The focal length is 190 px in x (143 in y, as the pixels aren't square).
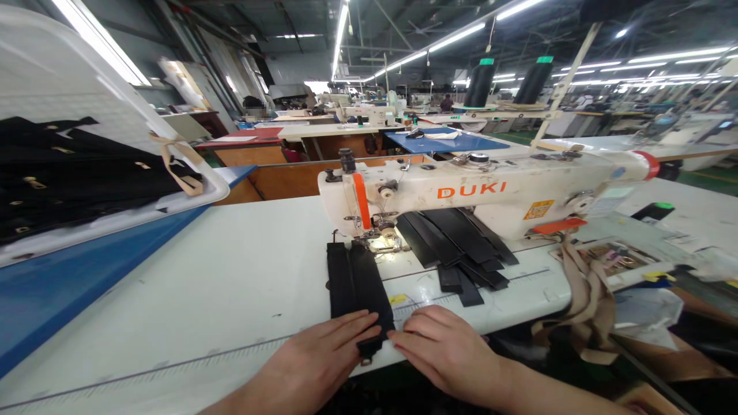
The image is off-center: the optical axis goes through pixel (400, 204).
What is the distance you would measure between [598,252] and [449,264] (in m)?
0.322

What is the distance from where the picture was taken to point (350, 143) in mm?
1931

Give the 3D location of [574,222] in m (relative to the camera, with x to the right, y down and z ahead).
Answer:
(0.342, 0.048, 0.366)

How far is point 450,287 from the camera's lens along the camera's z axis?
29.7 cm

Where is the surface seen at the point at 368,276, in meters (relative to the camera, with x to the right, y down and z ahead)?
(-0.055, 0.162, 0.312)

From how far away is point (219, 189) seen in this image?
1.699ft

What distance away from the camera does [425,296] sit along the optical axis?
28.6cm

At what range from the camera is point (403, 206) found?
25.7 centimetres

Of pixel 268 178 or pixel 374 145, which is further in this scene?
pixel 374 145

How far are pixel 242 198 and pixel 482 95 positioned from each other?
1.070m

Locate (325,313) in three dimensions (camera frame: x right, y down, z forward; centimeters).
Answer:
(-10.7, 20.4, 26.1)

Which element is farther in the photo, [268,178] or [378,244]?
[268,178]

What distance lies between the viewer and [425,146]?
4.381ft

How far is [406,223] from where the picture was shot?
44.4 cm

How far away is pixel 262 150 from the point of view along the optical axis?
1449mm

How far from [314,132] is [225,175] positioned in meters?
0.819

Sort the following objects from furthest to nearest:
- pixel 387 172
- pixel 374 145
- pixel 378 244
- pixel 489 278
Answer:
pixel 374 145 → pixel 378 244 → pixel 489 278 → pixel 387 172

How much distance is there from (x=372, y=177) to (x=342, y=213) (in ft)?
0.245

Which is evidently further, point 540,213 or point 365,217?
point 540,213

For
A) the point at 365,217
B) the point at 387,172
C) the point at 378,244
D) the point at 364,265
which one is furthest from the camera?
the point at 378,244

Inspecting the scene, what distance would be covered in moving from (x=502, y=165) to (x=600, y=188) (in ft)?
0.658

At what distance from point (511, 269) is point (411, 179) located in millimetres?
284

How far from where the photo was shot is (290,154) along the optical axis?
151.1 cm
